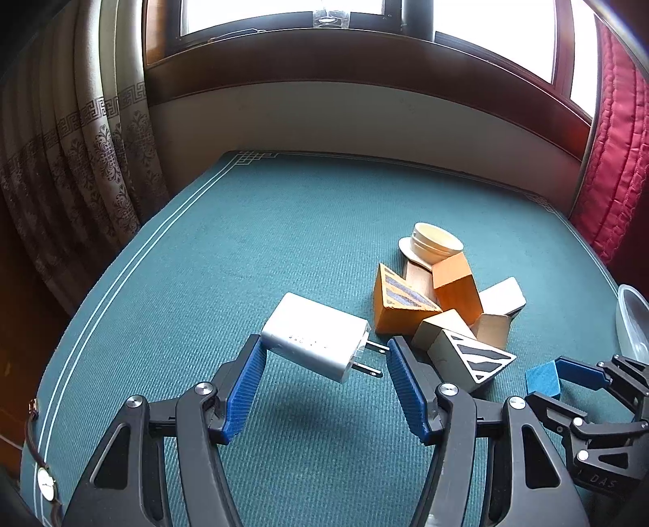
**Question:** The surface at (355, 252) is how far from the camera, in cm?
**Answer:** 23.3 cm

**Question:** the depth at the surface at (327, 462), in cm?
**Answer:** 10.7 cm

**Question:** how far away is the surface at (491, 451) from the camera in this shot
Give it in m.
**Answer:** 0.056 m

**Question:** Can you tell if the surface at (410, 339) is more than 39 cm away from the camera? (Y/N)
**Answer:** N

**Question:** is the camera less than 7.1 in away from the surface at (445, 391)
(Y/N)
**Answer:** Y

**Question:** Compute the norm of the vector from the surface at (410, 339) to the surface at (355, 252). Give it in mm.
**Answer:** 101 mm

